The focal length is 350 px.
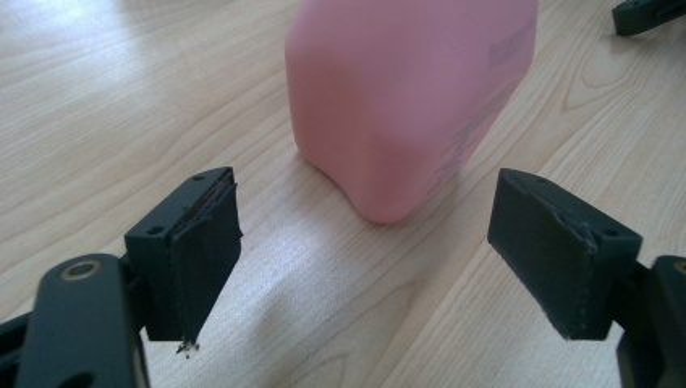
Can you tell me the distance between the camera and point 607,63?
0.224 metres

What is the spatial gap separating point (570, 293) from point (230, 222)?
85mm

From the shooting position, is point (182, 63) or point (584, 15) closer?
point (182, 63)

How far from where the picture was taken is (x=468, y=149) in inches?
5.53

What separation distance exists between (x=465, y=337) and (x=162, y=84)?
0.628 ft

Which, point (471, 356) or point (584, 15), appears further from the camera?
point (584, 15)

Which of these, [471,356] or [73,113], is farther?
[73,113]

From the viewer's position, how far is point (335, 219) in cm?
15.6

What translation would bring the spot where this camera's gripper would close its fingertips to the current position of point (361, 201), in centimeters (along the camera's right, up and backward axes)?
(-0.2, -0.1, -3.2)

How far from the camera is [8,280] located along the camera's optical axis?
134 mm

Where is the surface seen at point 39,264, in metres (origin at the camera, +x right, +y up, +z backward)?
(-0.120, -0.028, -0.138)

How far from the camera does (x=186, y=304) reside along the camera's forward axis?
75 millimetres

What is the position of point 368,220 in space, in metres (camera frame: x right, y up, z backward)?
(0.011, -0.012, -0.157)

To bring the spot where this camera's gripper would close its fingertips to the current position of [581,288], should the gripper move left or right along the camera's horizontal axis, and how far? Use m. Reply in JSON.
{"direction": "right", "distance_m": 0.040}

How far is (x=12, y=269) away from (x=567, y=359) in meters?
0.218

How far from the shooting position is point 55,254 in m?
0.140

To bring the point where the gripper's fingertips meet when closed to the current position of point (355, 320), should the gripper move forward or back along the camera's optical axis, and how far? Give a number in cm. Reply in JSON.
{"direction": "forward", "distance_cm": 2.5}

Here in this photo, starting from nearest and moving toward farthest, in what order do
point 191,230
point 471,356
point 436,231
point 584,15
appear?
point 191,230 < point 471,356 < point 436,231 < point 584,15

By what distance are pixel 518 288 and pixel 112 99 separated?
21.5 centimetres

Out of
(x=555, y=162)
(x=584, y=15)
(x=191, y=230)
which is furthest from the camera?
(x=584, y=15)

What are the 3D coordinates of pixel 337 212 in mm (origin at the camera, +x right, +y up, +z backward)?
(-3, -8, -158)

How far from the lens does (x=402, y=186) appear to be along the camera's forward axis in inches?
4.81

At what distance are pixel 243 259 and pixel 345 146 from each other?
0.208ft

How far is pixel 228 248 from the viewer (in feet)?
0.322

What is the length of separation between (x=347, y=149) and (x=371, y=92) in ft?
0.101

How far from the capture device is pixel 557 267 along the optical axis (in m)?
0.079

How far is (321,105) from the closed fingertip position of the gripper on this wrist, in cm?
3.8
